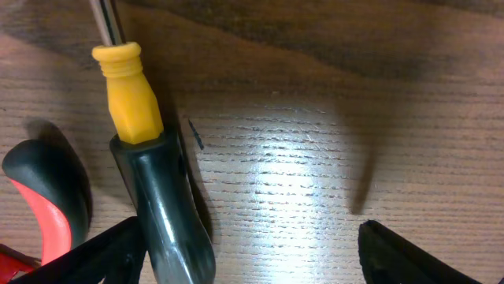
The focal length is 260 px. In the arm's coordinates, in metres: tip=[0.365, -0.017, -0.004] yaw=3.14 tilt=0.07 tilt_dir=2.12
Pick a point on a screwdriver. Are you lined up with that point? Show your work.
Screwdriver: pixel (144, 144)
Where the gripper would land: (251, 215)
Error right in the picture ≈ -0.029 m
Error up in the picture ≈ 0.042 m
Picture right, in the arm's axes = (cos(yaw), sin(yaw)) = (cos(3.14), sin(3.14)) = (-1.000, 0.002)
Picture up, in the arm's axes = (-sin(yaw), cos(yaw)) = (-0.002, -1.000)
Move = error right × picture right + error up × picture up = -0.029 × (-1.000, 0.002) + 0.042 × (-0.002, -1.000) = (0.029, -0.042) m
Target = tip + move = (0.365, -0.017) + (0.029, -0.042) = (0.394, -0.059) m
Distance to move = √(0.029² + (-0.042)²) = 0.051 m
Lined up (within 0.02 m)? 0.051 ≥ 0.02, so no
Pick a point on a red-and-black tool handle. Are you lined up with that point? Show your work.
Red-and-black tool handle: pixel (42, 172)
Where the gripper would land: (251, 215)
Error right in the picture ≈ -0.063 m
Error up in the picture ≈ 0.030 m
Picture right, in the arm's axes = (cos(yaw), sin(yaw)) = (cos(3.14), sin(3.14)) = (-1.000, 0.002)
Picture up, in the arm's axes = (-sin(yaw), cos(yaw)) = (-0.002, -1.000)
Move = error right × picture right + error up × picture up = -0.063 × (-1.000, 0.002) + 0.030 × (-0.002, -1.000) = (0.063, -0.030) m
Target = tip + move = (0.365, -0.017) + (0.063, -0.030) = (0.428, -0.047) m
Distance to move = √(0.063² + (-0.030)²) = 0.070 m
Lined up (within 0.02 m)? 0.070 ≥ 0.02, so no
